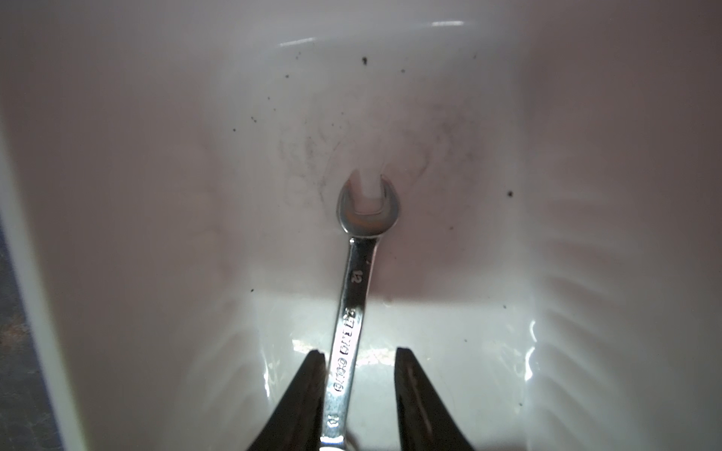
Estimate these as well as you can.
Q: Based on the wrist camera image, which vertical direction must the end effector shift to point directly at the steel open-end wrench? Up.
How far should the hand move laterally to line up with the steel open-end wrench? Right by 0.3 cm.
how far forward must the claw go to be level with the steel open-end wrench 3.9 cm.
